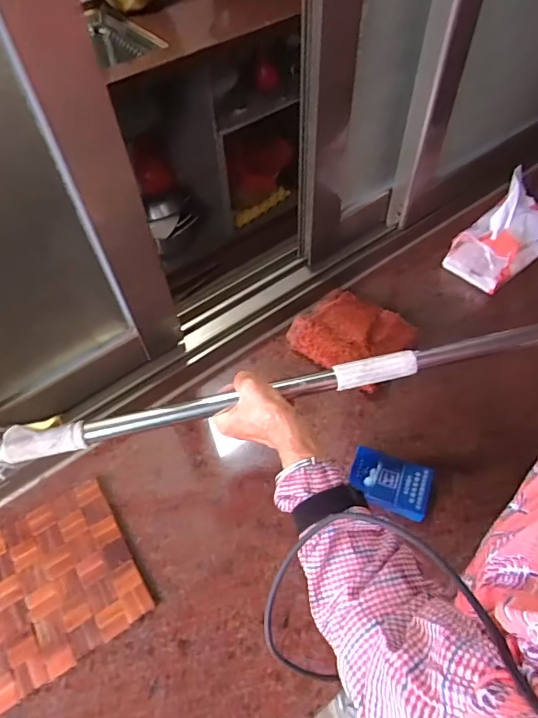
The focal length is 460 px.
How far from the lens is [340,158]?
833mm

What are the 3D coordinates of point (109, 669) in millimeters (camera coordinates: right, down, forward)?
(-155, 303, 434)

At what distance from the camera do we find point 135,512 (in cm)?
52.6

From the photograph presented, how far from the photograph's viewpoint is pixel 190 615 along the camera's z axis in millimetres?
460

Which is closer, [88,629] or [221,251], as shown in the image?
[88,629]

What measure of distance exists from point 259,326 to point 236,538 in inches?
11.44

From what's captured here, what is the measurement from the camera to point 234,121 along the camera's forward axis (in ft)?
5.155

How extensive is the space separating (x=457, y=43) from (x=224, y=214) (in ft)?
4.403

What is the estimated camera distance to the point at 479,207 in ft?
2.706

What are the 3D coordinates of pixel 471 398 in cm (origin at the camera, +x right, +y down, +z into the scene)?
(26.4, 5.1, 60.5)

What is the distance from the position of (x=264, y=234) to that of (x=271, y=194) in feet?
0.557

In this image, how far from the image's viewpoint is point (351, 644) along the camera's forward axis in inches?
11.96

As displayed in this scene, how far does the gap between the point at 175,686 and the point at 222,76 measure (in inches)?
61.66

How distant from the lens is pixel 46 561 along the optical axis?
0.490 m

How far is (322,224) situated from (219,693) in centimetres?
73.6

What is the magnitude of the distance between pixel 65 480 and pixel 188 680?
0.862 feet

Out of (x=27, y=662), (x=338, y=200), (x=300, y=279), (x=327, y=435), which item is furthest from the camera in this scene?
(x=338, y=200)

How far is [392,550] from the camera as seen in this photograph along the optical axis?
353mm

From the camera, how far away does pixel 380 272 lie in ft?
2.429

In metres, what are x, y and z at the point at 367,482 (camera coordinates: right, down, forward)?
(0.111, 0.139, 0.514)

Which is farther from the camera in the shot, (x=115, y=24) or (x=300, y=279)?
(x=115, y=24)

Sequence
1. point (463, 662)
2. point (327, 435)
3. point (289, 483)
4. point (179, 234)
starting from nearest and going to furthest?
point (463, 662)
point (289, 483)
point (327, 435)
point (179, 234)

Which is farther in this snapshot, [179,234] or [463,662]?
[179,234]
